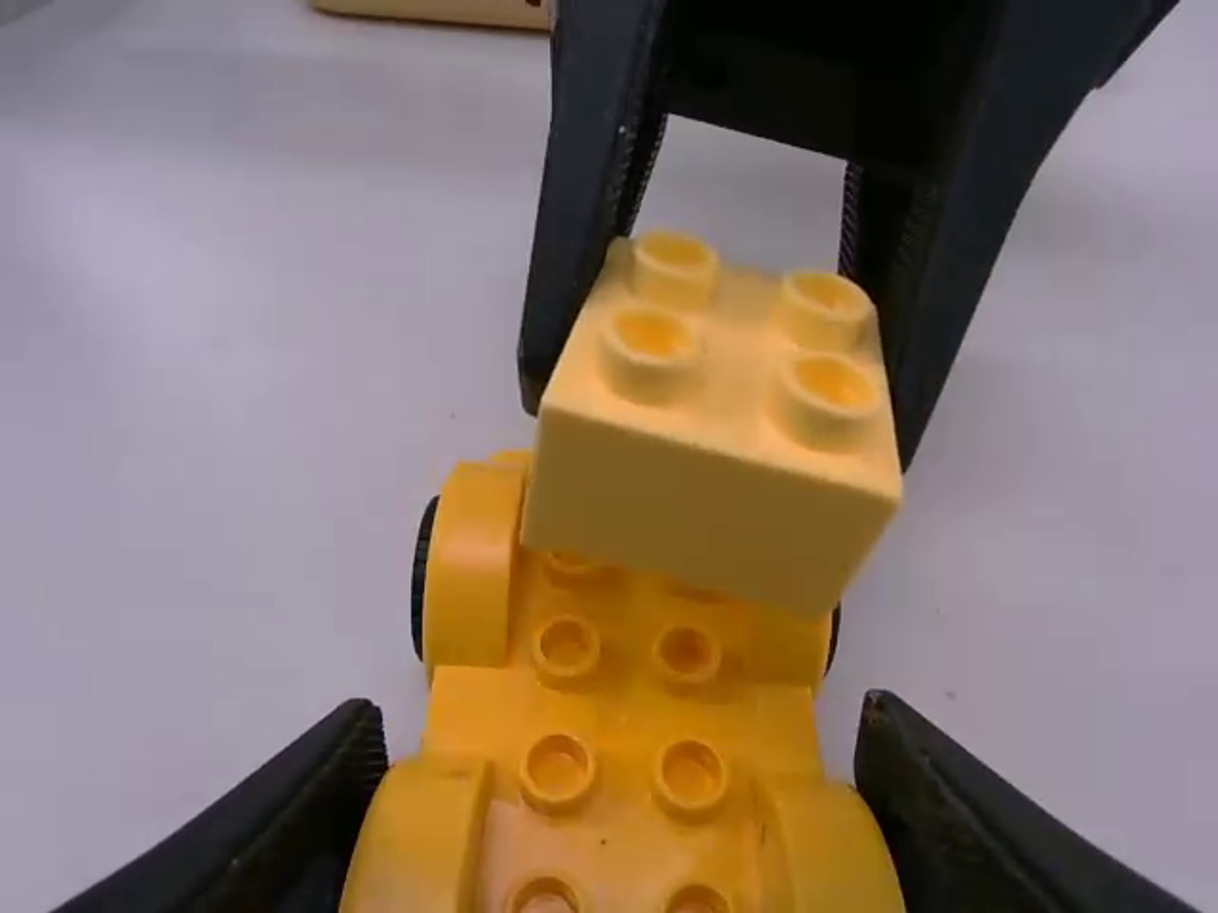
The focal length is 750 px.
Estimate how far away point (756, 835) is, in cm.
8.6
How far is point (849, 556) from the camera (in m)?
0.072
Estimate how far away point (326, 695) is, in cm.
11.8
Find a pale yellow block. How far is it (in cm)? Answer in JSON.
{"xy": [714, 446], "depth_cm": 6.7}
